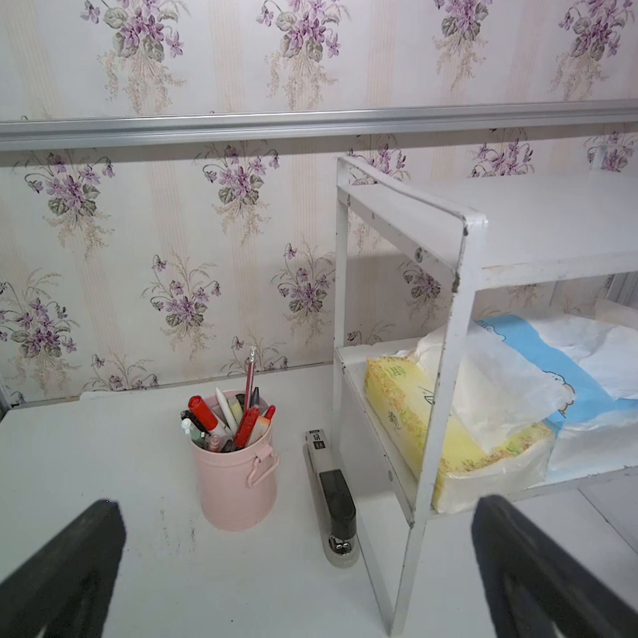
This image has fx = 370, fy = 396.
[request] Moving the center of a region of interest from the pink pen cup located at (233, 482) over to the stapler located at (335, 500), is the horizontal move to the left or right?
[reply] Right
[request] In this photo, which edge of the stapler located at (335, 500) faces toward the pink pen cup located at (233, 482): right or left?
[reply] Left
